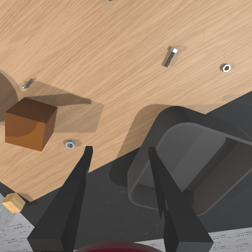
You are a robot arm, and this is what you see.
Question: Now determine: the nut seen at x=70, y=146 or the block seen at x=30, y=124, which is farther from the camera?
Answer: The nut, I'd say.

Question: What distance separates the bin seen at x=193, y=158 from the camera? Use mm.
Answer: I'd say 340 mm.

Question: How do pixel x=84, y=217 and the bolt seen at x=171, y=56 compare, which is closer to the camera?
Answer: It's the bolt seen at x=171, y=56.

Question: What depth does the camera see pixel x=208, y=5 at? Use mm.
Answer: It's about 214 mm away.

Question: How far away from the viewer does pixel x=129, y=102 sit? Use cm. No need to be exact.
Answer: It's about 28 cm away.

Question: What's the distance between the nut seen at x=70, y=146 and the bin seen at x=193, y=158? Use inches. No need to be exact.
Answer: Roughly 9 in.

